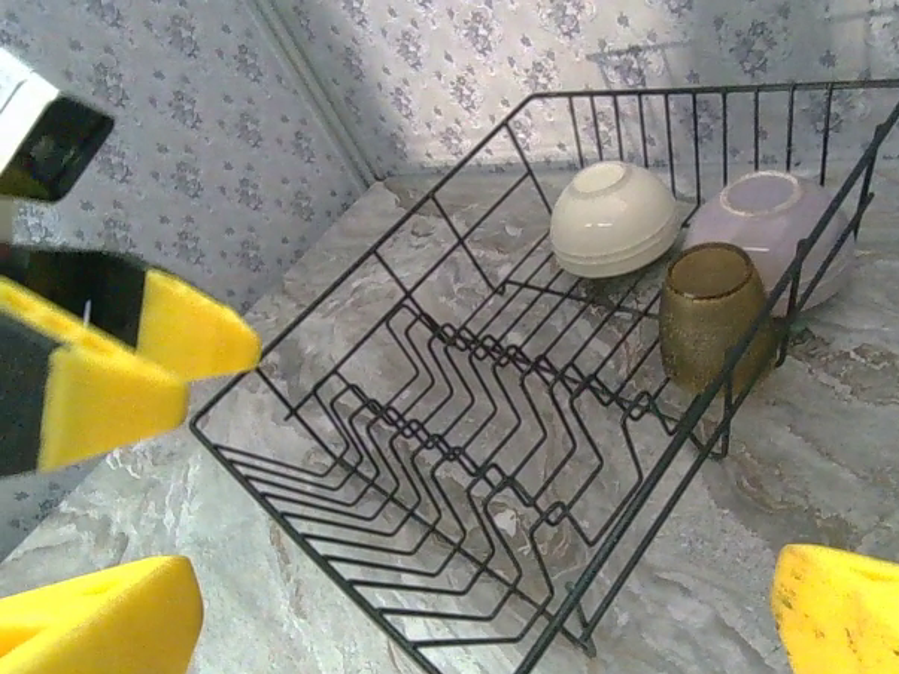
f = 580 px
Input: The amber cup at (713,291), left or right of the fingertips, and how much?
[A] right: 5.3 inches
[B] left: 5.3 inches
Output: [A]
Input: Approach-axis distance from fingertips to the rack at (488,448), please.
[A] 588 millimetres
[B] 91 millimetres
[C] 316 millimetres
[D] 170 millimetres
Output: [C]
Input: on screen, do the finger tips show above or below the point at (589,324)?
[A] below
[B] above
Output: [A]
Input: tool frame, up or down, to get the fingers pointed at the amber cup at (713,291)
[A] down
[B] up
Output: [A]
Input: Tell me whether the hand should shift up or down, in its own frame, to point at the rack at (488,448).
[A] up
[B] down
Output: [B]
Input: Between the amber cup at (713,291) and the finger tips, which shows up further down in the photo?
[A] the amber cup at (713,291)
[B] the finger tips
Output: [B]
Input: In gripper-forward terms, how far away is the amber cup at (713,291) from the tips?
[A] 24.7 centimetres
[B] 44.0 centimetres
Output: [A]
